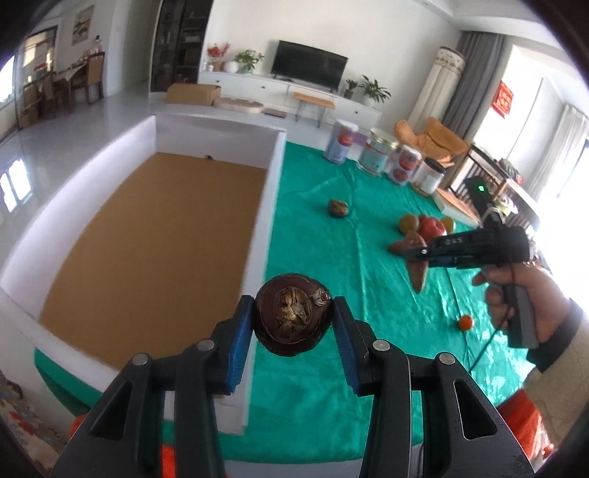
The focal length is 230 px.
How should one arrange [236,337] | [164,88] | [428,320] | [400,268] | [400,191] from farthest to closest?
[164,88]
[400,191]
[400,268]
[428,320]
[236,337]

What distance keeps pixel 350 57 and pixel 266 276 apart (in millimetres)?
2992

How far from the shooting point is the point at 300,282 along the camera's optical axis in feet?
0.383

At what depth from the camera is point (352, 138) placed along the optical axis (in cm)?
55.4

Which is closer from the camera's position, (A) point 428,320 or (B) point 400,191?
(A) point 428,320

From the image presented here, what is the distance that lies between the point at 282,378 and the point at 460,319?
343 mm

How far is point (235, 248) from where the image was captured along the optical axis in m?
0.323

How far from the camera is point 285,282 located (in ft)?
0.381

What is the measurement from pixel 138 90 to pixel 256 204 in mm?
4068

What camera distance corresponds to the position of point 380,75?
83.83 inches

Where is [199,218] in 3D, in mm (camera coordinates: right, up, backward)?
(-149, 41, -343)

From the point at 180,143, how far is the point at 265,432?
0.529 meters

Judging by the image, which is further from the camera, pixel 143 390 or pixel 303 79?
pixel 303 79

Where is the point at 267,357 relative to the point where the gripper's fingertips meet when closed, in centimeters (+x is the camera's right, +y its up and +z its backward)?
(-2.8, -9.5, -10.4)

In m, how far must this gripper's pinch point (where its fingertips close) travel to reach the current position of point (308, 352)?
0.154

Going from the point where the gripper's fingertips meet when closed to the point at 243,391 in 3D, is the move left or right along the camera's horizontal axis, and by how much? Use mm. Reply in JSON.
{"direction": "left", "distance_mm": 30}

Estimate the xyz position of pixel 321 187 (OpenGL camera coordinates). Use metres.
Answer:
(0.066, 0.126, -0.498)

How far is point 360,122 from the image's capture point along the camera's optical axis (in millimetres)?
2493

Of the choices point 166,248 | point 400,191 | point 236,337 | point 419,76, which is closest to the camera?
point 236,337

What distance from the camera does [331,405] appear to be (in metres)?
0.210

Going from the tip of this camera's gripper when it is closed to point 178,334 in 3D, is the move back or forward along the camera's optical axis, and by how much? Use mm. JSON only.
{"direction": "forward", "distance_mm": 89}

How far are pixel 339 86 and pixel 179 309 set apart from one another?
3.021m

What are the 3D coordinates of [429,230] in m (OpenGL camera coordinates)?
(0.301, 0.029, -0.434)

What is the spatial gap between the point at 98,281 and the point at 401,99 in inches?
131.20

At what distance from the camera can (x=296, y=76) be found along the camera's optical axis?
2265mm

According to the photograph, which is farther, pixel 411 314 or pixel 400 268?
pixel 400 268

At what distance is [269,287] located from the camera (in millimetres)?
115
